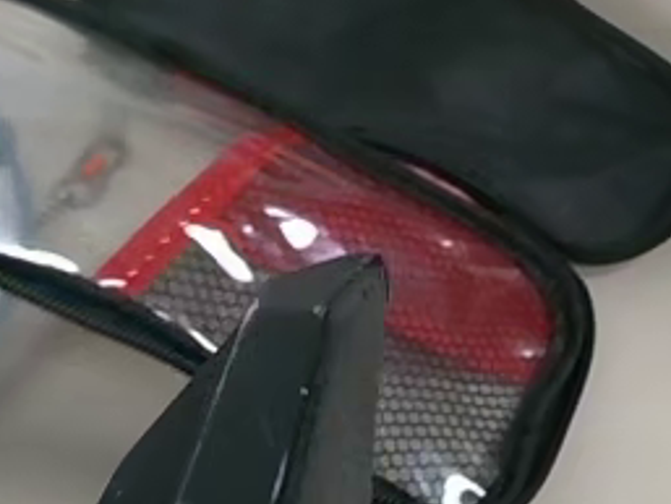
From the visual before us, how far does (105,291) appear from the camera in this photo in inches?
9.05

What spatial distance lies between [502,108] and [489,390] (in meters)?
0.118

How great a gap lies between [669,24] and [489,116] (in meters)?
0.122

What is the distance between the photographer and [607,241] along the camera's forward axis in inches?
12.36

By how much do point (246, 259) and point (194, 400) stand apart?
194mm

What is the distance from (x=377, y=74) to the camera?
1.207 feet

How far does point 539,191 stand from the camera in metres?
0.326

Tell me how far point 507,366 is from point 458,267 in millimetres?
34

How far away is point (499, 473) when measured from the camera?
0.834 ft

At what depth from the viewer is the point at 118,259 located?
25.2cm

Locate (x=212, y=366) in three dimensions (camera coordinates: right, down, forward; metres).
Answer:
(-0.009, 0.008, 0.077)

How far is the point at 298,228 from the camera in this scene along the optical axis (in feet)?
0.926

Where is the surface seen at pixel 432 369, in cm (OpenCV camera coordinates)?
(2.6, 3.2, 28.0)

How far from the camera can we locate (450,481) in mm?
250

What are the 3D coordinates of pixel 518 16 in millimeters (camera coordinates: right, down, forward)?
(70, -91, 394)

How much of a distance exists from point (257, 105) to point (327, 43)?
0.177ft

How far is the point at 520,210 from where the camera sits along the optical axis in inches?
12.57

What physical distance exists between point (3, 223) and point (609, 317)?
0.167 m
